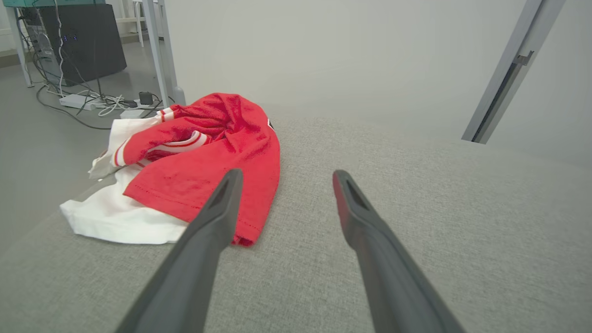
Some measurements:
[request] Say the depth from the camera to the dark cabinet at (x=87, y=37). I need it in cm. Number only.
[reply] 158.5
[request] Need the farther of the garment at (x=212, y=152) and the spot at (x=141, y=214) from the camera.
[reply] garment at (x=212, y=152)
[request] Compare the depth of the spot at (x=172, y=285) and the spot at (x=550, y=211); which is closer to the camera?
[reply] spot at (x=172, y=285)
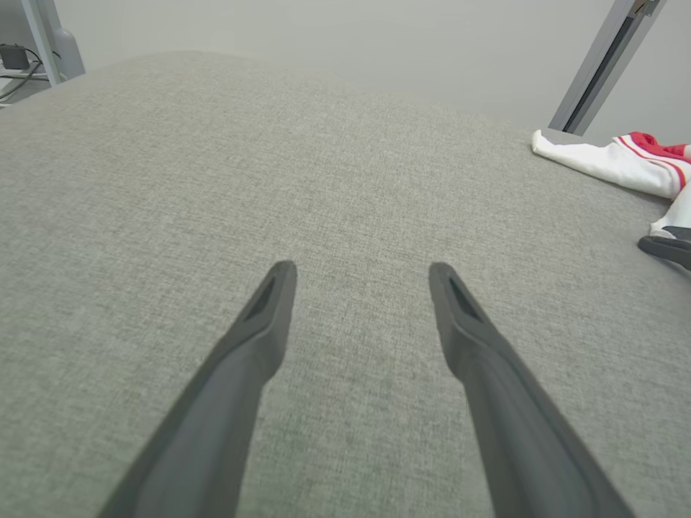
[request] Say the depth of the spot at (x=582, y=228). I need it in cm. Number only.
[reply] 21.1
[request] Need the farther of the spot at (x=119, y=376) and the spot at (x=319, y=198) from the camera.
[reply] spot at (x=319, y=198)
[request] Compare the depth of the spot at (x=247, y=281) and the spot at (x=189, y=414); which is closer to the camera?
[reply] spot at (x=189, y=414)
